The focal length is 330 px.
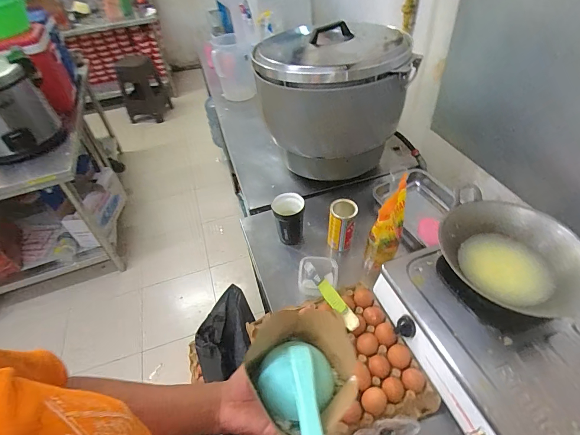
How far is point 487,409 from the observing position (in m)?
0.572

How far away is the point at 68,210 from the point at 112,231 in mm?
312

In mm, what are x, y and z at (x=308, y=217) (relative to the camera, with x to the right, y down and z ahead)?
(60, 1, 1099)

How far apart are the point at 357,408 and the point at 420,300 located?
9.97 inches

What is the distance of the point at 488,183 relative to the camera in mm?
1112

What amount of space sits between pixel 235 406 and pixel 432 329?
437 millimetres

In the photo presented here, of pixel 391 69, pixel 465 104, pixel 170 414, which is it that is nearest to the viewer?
pixel 170 414

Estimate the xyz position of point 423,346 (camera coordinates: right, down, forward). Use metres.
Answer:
(0.275, 0.265, 0.679)

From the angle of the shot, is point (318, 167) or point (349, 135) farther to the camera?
point (318, 167)

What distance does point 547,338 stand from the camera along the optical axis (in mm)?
627

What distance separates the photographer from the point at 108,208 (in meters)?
2.028

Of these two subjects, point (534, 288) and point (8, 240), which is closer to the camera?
point (534, 288)

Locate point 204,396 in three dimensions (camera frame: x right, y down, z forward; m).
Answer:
(-0.119, 0.248, 0.458)

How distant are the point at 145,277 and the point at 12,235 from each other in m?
0.751

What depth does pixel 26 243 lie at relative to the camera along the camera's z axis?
1.951 meters

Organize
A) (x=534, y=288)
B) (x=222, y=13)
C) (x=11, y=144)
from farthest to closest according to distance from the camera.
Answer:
(x=222, y=13) > (x=11, y=144) > (x=534, y=288)

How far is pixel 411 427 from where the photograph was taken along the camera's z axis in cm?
63.1

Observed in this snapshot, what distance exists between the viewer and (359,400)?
640 millimetres

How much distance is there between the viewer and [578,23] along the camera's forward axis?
32.84 inches

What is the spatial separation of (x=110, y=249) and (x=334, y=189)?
4.737 feet

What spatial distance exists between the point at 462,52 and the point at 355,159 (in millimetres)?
564

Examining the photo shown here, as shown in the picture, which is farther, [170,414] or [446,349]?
[446,349]

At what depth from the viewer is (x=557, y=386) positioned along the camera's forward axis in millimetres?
576
